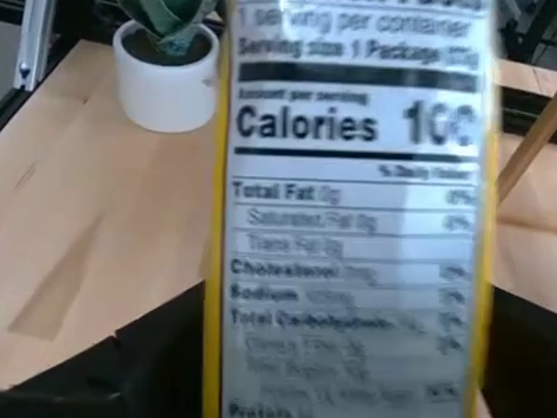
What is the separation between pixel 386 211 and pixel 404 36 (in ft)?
0.09

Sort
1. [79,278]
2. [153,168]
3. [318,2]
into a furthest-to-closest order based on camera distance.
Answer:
[153,168] → [79,278] → [318,2]

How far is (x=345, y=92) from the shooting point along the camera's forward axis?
2.74 inches

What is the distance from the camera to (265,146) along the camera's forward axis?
0.07 m

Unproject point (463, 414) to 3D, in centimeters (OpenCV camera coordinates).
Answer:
(3.0, 3.4, 7.2)

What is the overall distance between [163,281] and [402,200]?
0.31 metres

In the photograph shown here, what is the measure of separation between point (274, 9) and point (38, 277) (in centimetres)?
33.5

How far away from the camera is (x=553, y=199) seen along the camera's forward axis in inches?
18.72

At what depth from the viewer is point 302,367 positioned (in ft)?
0.23

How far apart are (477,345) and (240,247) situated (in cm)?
4.2

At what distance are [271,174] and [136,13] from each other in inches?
14.34

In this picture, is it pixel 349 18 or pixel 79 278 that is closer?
pixel 349 18

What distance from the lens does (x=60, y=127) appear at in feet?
1.46

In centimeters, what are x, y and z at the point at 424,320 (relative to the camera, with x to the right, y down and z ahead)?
(2.4, 1.8, 7.2)

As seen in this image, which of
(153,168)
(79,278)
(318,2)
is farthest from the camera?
(153,168)

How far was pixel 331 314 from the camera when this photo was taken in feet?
0.23

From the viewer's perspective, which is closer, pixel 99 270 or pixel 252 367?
pixel 252 367

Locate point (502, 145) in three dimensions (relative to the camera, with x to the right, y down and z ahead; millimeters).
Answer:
(270, -77, 529)

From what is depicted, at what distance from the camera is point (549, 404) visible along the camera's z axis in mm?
69

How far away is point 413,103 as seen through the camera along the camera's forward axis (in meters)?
0.07

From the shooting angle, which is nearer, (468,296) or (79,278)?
(468,296)

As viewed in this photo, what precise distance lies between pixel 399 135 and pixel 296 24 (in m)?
0.02

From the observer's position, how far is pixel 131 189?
1.340ft
